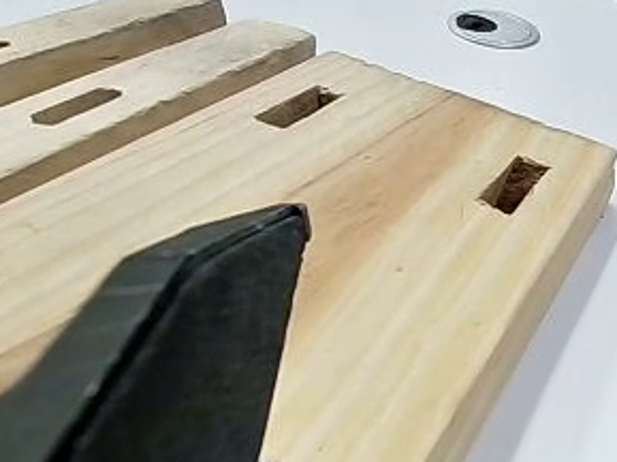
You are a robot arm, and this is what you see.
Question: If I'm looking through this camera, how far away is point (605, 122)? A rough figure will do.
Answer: That's 295 mm.

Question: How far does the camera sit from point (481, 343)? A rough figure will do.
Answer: Depth: 155 mm.

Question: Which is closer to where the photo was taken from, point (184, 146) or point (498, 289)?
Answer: I'd say point (498, 289).

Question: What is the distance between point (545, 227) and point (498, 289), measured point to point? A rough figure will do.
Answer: The distance is about 34 mm.

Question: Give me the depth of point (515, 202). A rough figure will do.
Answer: That's 205 mm.

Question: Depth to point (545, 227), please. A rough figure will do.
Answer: Roughly 189 mm from the viewpoint.

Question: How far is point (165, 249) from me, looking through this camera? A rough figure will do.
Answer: Depth: 81 mm.

